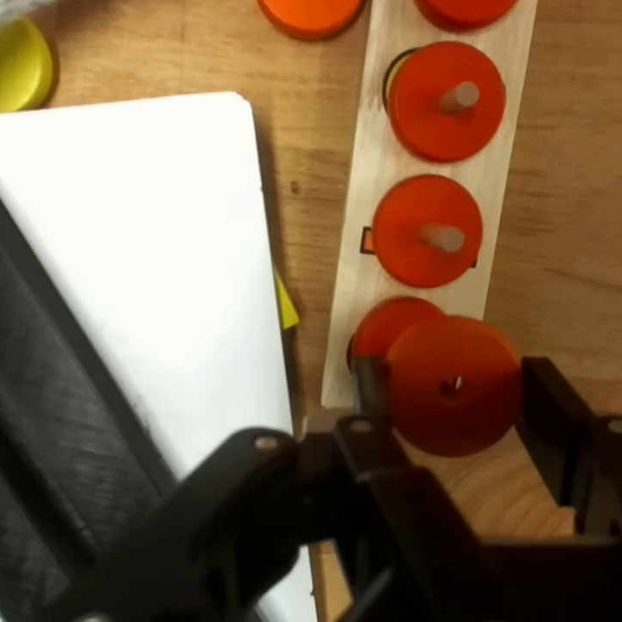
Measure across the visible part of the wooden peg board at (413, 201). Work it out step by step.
Actual size ≈ 5.3 cm
Edges: (348, 193), (500, 212)
Size in pixels = √((500 − 348)² + (212 − 193)²) = 153 px
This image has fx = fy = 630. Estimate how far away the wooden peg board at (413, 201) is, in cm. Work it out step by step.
Distance = focal length × actual size / size in pixels = 630 × 5.3 / 153 = 21.8 cm
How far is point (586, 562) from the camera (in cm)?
9.2
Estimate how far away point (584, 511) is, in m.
0.127
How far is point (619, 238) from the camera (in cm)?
23.4
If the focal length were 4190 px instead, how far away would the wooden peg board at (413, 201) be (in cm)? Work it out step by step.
Distance = focal length × actual size / size in pixels = 4190 × 5.3 / 153 = 145.1 cm
